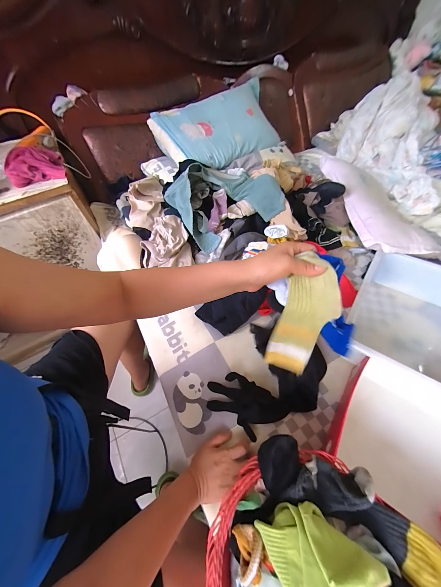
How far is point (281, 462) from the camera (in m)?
0.352
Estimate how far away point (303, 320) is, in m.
0.331
